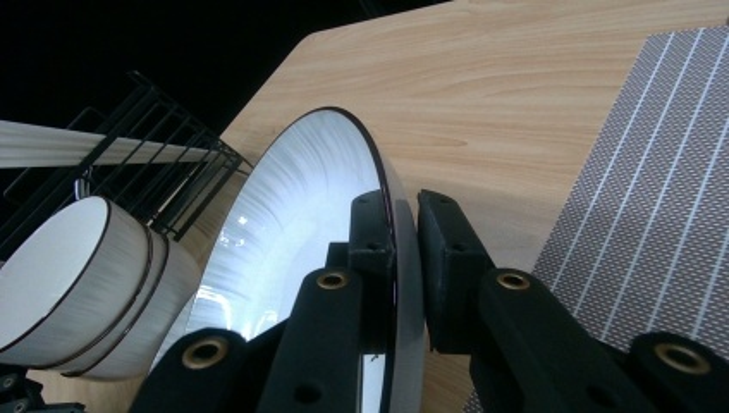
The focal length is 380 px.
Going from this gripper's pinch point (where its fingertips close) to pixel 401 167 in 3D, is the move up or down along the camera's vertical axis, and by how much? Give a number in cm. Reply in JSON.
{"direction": "up", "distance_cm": 3.6}

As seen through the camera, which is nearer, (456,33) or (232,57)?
(456,33)

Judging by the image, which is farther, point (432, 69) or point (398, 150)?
point (432, 69)

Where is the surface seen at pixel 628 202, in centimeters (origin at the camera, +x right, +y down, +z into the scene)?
(12.8, -0.2, 17.9)

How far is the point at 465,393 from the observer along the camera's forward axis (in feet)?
0.558

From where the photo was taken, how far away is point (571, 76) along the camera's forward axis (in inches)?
9.68

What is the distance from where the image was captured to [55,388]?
1.253 feet

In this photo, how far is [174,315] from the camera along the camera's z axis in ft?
0.870

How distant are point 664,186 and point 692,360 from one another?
0.154 meters

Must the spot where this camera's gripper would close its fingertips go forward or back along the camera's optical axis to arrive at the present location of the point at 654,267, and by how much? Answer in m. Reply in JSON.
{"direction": "forward", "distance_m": 0.045}

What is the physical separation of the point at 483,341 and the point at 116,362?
26.8 cm

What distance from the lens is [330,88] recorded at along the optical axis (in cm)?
44.0

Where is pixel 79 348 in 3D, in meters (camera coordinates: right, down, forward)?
(-0.176, 0.088, 0.230)

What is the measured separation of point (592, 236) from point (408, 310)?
140 millimetres

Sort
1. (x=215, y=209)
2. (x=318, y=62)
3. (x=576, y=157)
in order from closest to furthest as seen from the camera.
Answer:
(x=576, y=157), (x=215, y=209), (x=318, y=62)

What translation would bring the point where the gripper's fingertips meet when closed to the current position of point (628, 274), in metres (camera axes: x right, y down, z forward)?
(0.106, 0.023, 0.049)

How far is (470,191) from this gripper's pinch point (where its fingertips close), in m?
0.138

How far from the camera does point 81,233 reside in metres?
0.249

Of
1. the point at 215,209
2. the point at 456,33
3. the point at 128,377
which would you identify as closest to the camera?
the point at 128,377

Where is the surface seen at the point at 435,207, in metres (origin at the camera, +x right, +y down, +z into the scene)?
(0.018, 0.000, 0.095)

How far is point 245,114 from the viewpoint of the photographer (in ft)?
1.795

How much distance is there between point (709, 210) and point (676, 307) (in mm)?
47

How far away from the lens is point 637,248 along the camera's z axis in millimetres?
165

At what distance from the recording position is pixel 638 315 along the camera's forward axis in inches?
5.95

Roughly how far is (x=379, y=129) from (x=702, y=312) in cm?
25.0

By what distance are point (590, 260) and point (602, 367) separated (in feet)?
0.467

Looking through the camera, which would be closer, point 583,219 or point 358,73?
point 583,219
